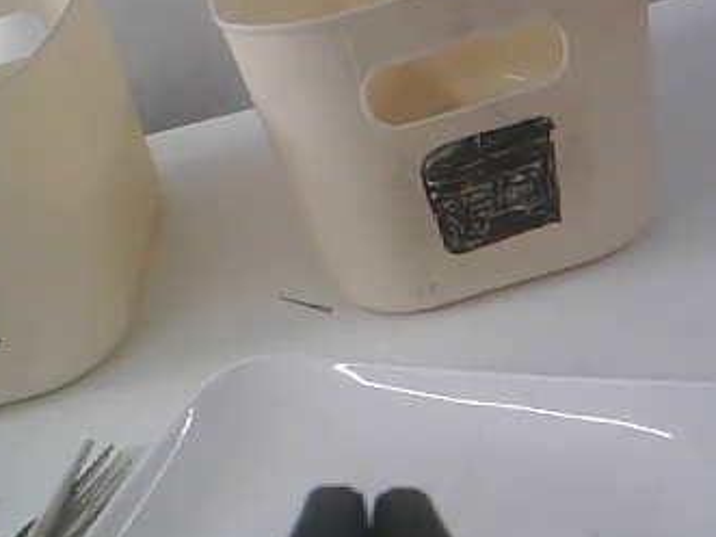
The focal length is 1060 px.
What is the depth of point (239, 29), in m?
0.358
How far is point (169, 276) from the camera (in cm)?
51.2
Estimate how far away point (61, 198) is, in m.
0.430
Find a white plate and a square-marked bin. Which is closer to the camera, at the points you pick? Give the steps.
White plate: pixel (643, 520), depth ≈ 29.9 cm
Square-marked bin: pixel (451, 92), depth ≈ 55.2 cm
Depths: 29.9 < 55.2
Closer: white plate
